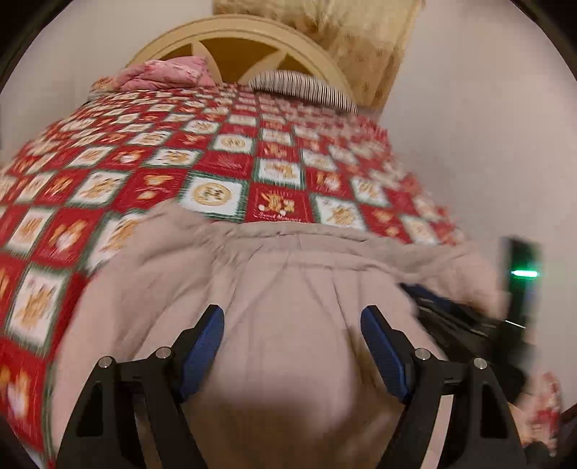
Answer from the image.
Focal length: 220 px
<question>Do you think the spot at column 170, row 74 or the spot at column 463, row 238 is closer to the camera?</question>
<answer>spot at column 463, row 238</answer>
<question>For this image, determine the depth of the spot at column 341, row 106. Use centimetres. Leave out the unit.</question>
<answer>108</answer>
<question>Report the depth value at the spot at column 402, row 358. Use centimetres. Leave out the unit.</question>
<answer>7</answer>
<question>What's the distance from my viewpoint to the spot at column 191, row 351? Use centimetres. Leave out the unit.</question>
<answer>7</answer>
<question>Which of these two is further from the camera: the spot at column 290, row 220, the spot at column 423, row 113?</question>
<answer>spot at column 423, row 113</answer>
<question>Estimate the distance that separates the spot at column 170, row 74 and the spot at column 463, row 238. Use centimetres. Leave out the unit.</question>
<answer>140</answer>
